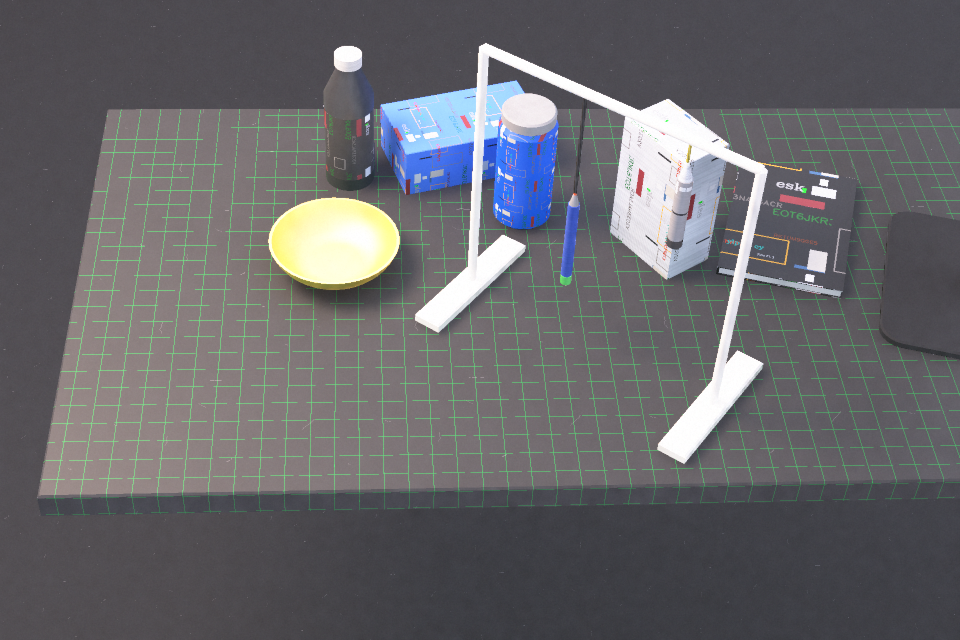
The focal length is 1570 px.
From where the picture was taken, the box seen at 441,137 is about one hundred seventy-seven centimetres away.
Between the jar seen at 525,161 and the marker seen at 680,208, the object deeper in the scene is the jar.
Seen from the camera, pixel 799,17 lies at a depth of three hundred thirty-eight centimetres.
The distance separating pixel 706,138 and the marker seen at 680,208 is roughly twenty-two centimetres.
The distance of the box seen at 441,137 from the jar seen at 525,161 is about thirteen centimetres.
The segment joining pixel 363,92 and pixel 548,415 has a length of forty-two centimetres.
Seen from the camera, pixel 548,415 lies at a depth of one hundred fifty-five centimetres.
Seen from the camera, pixel 363,92 lies at a depth of one hundred seventy-one centimetres.
